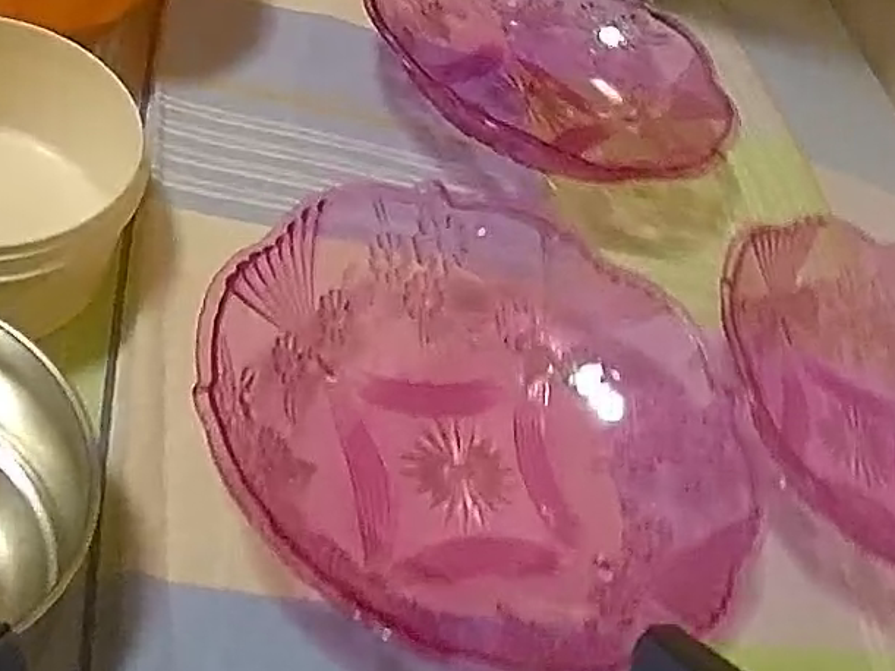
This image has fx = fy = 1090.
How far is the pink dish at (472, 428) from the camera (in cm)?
32.4
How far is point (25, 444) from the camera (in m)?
0.299
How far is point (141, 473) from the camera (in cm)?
31.6
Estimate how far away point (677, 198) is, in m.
0.481
